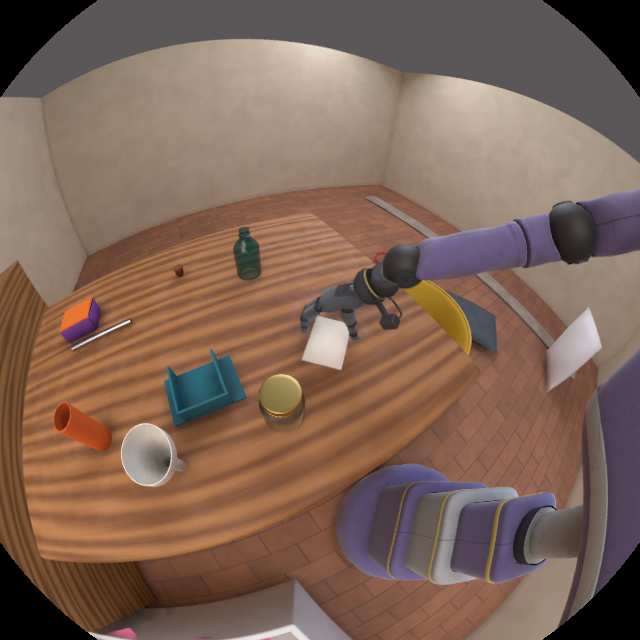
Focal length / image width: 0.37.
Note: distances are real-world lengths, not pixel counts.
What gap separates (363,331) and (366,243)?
6.422 feet

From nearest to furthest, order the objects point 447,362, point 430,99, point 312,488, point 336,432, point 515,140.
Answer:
point 312,488 → point 336,432 → point 447,362 → point 515,140 → point 430,99

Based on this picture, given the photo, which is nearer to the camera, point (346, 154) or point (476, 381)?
point (476, 381)

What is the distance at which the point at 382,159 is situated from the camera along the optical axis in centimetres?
342.9

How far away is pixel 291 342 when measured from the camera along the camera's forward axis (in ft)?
1.576

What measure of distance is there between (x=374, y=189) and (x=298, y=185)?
4.518 ft

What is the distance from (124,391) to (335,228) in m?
2.426

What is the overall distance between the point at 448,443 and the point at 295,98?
3.827 m

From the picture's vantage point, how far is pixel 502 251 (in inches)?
9.67

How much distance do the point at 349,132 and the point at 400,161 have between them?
1051 mm

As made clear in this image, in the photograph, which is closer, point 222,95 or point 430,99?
point 222,95

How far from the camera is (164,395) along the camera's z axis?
1.214 ft

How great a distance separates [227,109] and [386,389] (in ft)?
10.466

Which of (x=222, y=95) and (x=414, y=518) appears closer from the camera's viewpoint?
(x=414, y=518)

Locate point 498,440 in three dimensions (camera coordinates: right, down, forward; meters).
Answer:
(1.114, 0.752, 1.029)

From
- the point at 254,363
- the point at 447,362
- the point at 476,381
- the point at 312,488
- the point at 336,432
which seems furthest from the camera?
the point at 476,381

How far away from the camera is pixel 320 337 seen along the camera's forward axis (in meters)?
0.491

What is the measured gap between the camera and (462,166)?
237.7 centimetres

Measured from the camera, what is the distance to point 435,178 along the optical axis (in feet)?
9.378

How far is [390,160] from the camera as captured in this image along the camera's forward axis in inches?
133.97

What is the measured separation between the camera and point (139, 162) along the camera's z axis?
1695mm

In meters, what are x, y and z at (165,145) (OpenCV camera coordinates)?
(-1.774, -2.004, 1.748)

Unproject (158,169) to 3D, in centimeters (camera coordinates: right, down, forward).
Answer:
(-190.9, -177.9, 190.7)
